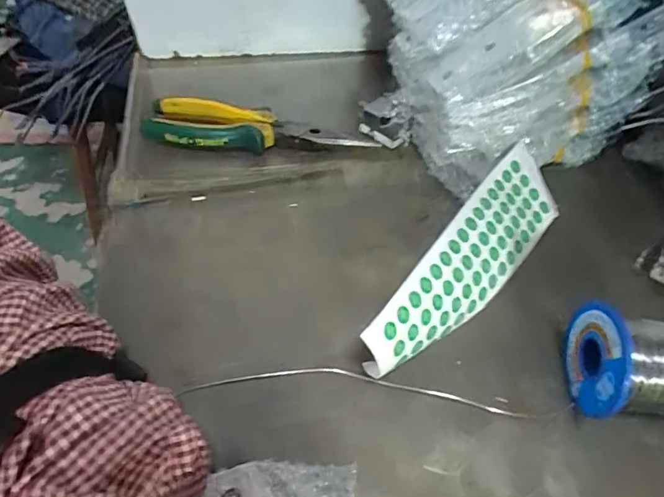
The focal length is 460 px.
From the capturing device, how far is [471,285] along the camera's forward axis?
29.2cm

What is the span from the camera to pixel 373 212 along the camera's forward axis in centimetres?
36.3

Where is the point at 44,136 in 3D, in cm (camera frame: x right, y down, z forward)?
(-93.2, -36.6, 150.5)

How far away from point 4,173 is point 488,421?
169.8 centimetres

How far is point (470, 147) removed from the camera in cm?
35.8

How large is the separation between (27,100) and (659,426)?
664 millimetres

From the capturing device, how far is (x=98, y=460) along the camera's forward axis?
174 millimetres

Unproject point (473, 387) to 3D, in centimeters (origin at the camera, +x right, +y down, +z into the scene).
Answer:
(8.5, 8.3, 27.7)

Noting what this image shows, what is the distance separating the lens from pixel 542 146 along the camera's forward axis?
0.36 m

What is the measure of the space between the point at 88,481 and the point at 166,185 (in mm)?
247

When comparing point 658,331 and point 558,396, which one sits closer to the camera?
point 658,331

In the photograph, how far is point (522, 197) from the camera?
0.34m

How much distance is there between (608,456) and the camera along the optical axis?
10.01 inches

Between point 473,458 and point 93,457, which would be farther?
point 473,458

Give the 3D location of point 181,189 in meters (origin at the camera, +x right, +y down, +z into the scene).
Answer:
(-0.118, -0.046, 0.364)

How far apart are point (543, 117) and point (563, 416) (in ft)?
0.70

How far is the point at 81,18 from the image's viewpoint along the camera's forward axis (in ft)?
2.93

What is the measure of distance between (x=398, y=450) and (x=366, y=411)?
0.088ft

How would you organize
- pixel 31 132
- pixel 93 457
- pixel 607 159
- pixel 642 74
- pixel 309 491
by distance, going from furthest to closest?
pixel 31 132, pixel 607 159, pixel 642 74, pixel 309 491, pixel 93 457

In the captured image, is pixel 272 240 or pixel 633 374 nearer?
pixel 633 374

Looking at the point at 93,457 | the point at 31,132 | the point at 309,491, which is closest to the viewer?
the point at 93,457

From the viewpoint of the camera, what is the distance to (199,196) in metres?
0.36

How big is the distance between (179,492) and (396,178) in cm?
27.9
